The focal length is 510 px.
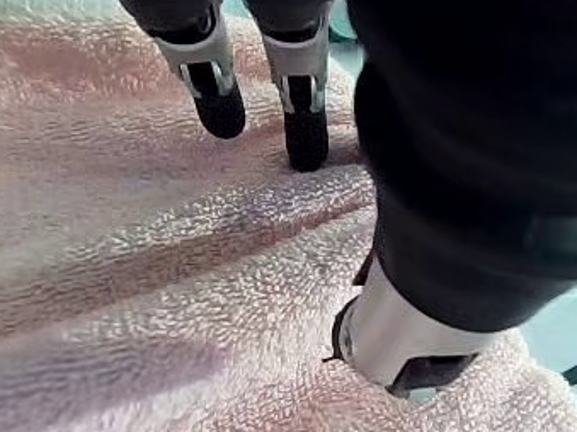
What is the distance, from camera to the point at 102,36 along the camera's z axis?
7.87 inches

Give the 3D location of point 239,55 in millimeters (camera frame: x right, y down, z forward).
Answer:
(-20, -67, 220)

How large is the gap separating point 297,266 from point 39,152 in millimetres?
92

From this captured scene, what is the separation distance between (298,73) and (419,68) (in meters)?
0.105

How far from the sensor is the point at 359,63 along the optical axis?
240 mm

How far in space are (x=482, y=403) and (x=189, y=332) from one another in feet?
0.262

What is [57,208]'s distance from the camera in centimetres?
16.5

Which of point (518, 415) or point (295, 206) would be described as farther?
point (295, 206)

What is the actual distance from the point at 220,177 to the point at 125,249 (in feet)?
0.142

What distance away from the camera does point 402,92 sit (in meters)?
0.067

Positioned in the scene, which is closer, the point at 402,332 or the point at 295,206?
the point at 402,332

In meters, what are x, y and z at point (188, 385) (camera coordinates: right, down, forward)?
(-0.024, 0.042, 0.131)

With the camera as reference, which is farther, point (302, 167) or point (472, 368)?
point (302, 167)

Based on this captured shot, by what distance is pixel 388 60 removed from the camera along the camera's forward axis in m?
0.065

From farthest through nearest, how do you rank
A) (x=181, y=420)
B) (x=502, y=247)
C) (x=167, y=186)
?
(x=167, y=186) → (x=181, y=420) → (x=502, y=247)

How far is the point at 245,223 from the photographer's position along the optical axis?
0.179m

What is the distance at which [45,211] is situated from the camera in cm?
16.4

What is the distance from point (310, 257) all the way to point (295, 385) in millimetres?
48

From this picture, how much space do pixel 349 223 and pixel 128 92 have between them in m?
0.100

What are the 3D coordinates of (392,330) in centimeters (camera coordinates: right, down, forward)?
(1.9, 2.1, 9.1)

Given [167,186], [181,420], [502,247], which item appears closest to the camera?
[502,247]

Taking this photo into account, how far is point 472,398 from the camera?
13.1 centimetres

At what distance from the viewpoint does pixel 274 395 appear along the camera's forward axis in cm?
13.2
